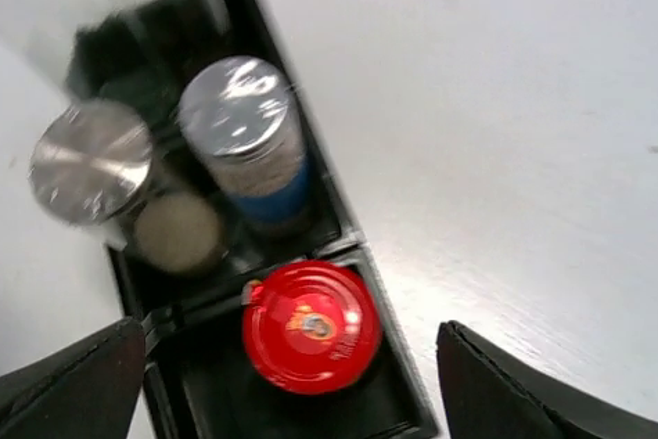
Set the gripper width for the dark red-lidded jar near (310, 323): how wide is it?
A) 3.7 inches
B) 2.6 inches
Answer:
B) 2.6 inches
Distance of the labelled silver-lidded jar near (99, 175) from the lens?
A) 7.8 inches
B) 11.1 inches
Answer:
B) 11.1 inches
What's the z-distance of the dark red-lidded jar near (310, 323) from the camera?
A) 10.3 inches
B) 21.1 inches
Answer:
A) 10.3 inches
